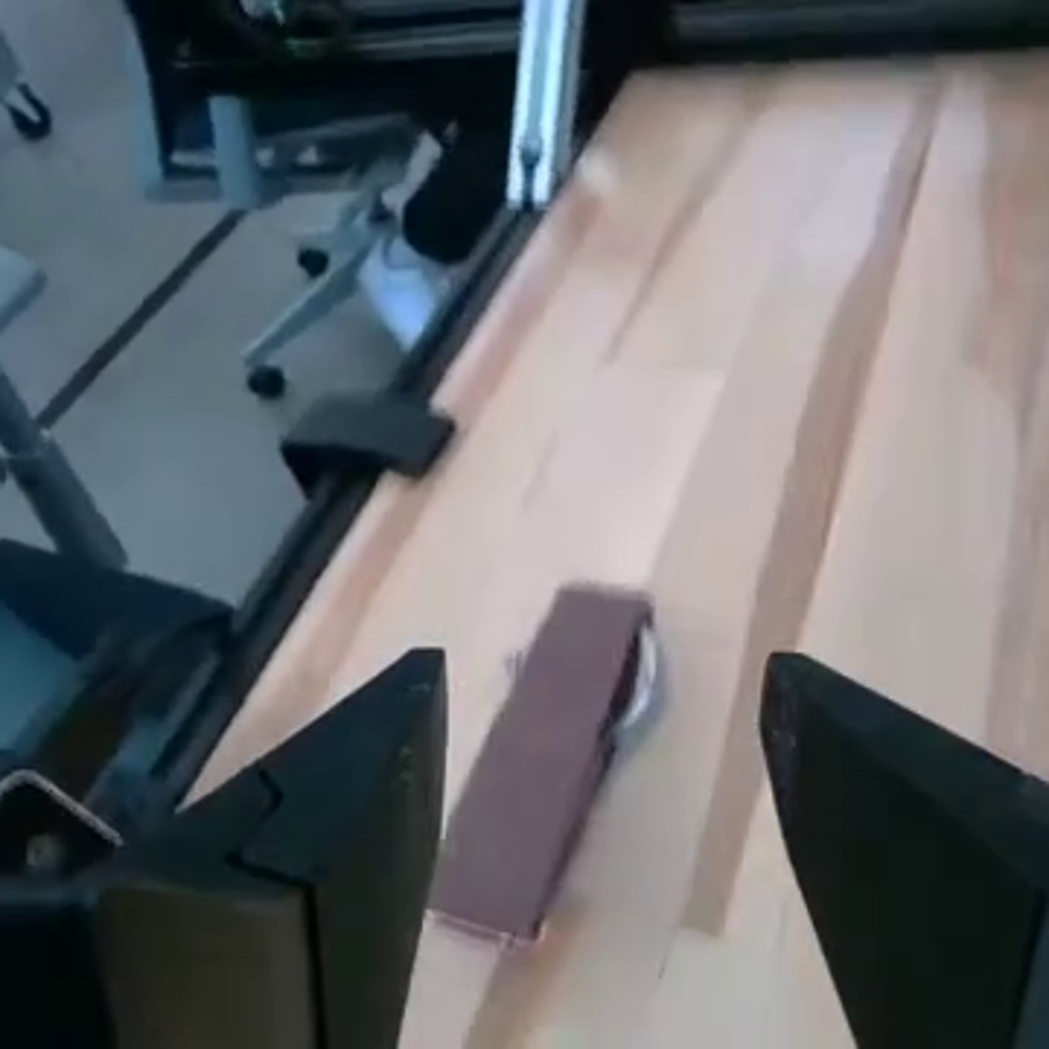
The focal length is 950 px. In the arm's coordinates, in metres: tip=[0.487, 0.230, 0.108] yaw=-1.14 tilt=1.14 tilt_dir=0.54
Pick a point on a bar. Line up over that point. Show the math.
Bar: pixel (560, 764)
Where the gripper would land: (703, 1008)
Gap right in the image ≈ -0.023 m
Gap up in the image ≈ 0.045 m
Image right, in the arm's axes = (cos(yaw), sin(yaw)) = (cos(-1.14), sin(-1.14)) = (0.418, -0.909)
Image up, in the arm's axes = (-sin(yaw), cos(yaw)) = (0.909, 0.418)
Move = gap right × image right + gap up × image up = -0.023 × (0.418, -0.909) + 0.045 × (0.909, 0.418) = (0.031, 0.040) m
Goal = tip + move = (0.487, 0.230) + (0.031, 0.040) = (0.518, 0.270) m
Distance to move = √(0.031² + 0.040²) = 0.051 m
Lined up to begin with (within 0.02 m)? 0.051 ≥ 0.02, so no
